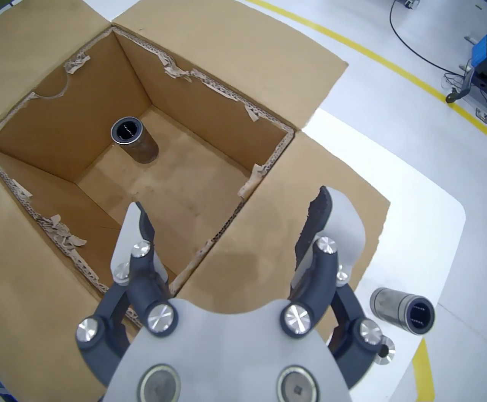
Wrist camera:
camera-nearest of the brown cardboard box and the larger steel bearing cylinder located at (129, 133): The brown cardboard box.
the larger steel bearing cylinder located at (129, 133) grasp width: 5 cm.
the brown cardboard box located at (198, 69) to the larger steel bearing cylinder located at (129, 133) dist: 17 cm.
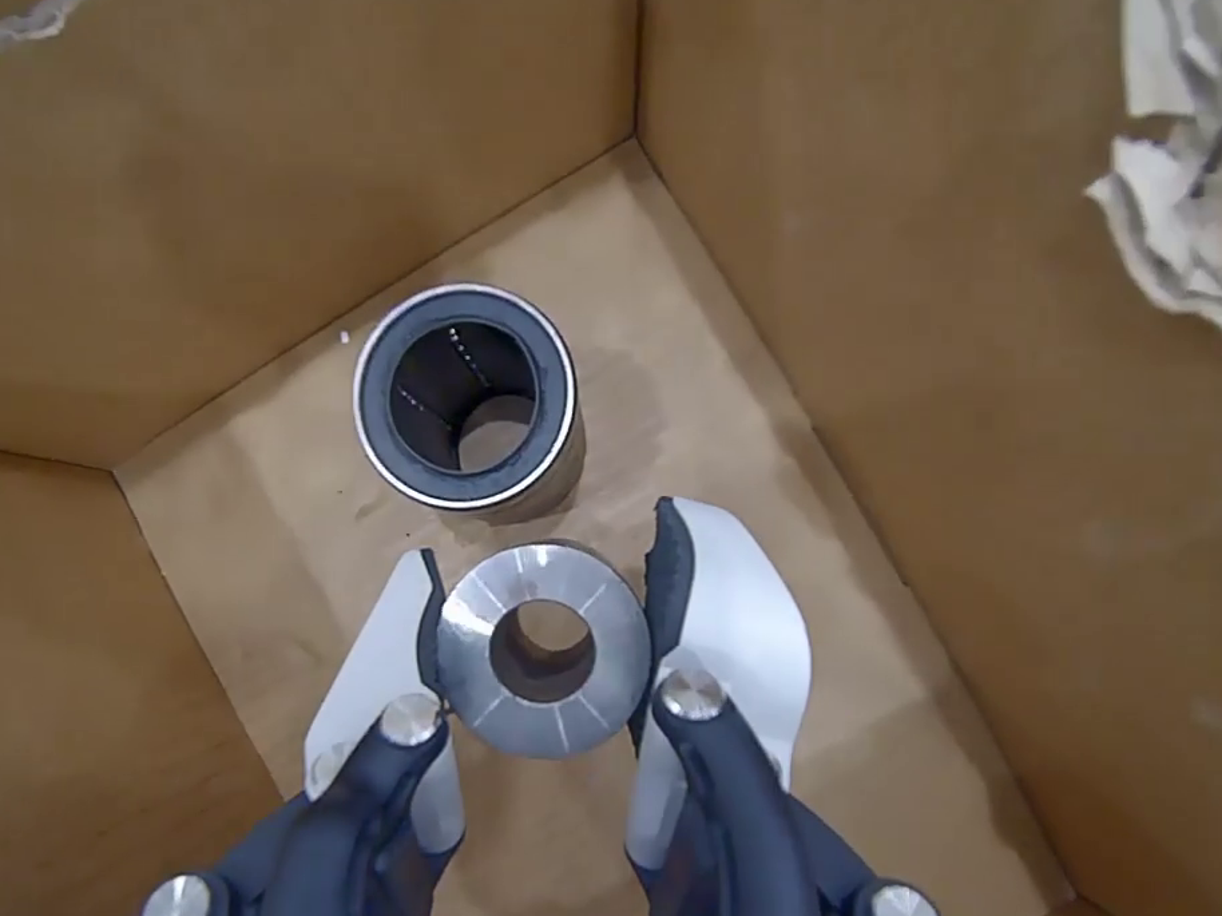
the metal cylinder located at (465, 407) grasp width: 5 cm.
